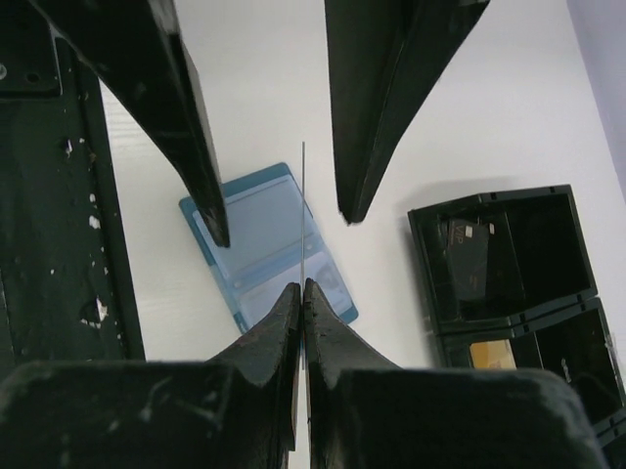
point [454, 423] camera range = 1.2 inches
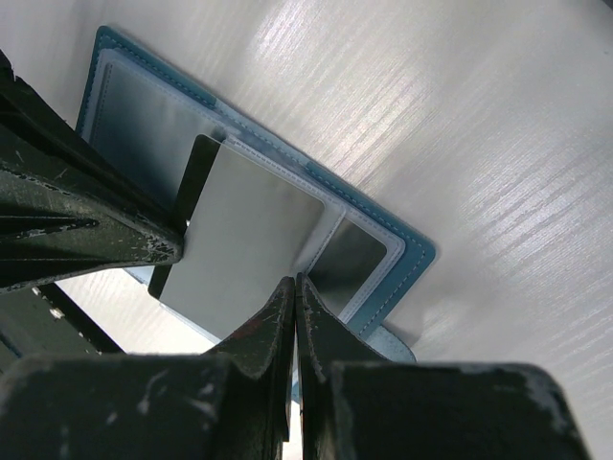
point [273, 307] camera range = 4.3 inches
